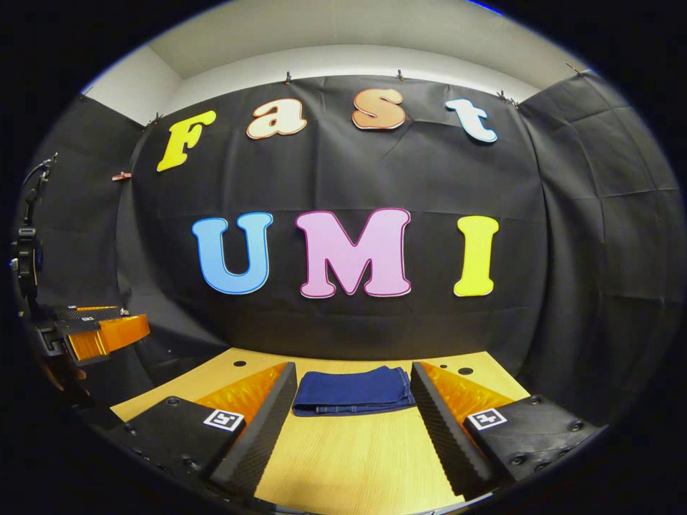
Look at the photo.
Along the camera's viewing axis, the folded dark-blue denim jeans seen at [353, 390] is 58.1 cm out.
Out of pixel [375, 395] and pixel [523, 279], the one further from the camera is pixel [523, 279].
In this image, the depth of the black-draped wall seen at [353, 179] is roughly 74.4 cm.
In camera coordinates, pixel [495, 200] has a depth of 71.7 cm.
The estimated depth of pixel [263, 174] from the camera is 75.9 cm.
